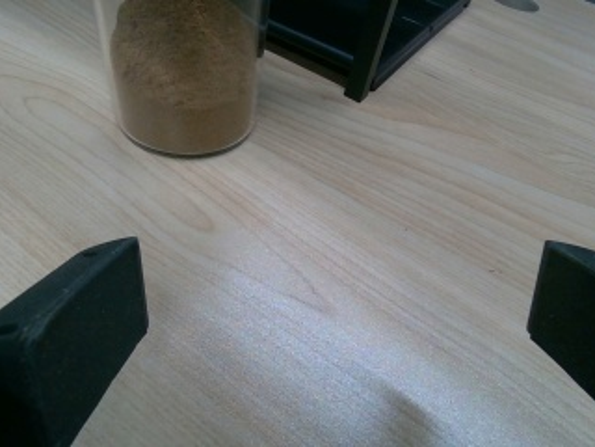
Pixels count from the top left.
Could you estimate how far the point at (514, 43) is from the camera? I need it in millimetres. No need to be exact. 283
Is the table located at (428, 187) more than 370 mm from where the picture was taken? Nope
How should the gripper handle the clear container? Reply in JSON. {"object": "clear container", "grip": "around the sides", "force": "gentle but firm", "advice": "keep it upright and move it slowly"}
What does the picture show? A light wood-grain surface with a clear container of brown powder and a black rack-like object near the top, seen between two dark gripper fingers.
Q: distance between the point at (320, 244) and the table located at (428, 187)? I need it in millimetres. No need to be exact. 58
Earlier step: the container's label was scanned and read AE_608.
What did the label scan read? AE_608
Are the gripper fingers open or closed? The gripper fingers are open.
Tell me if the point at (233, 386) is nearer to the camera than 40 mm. Nope
